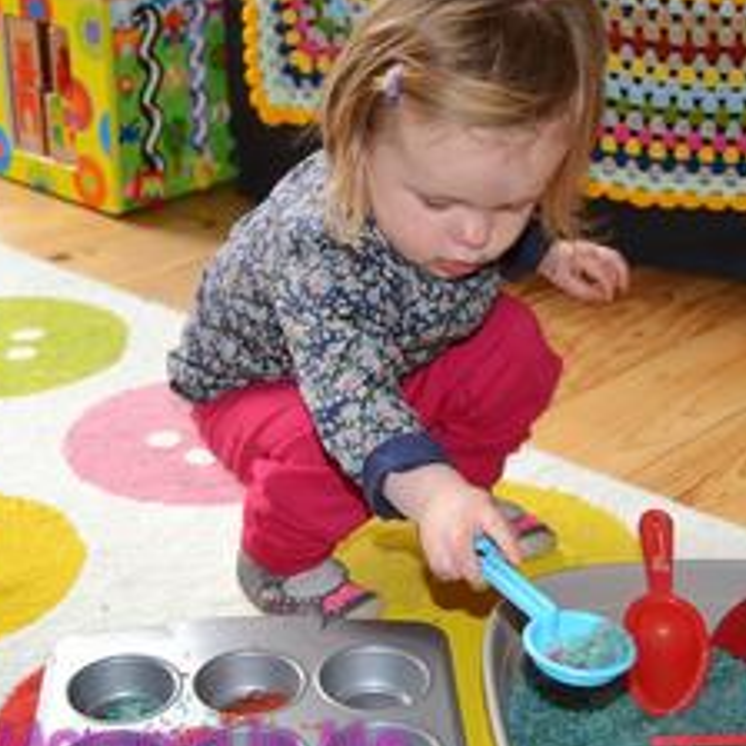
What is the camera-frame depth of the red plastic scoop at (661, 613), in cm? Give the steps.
Opposite edges: (654, 507), (667, 715)
Physical size parallel to the image plane ~ 12.5 cm
Apparent size = sqrt((667 - 654)**2 + (715 - 507)**2) = 208 px
Focal length ~ 1520 px
Depth = focal length * physical size / apparent size = 1520 * 12.5 / 208 = 91.3 cm
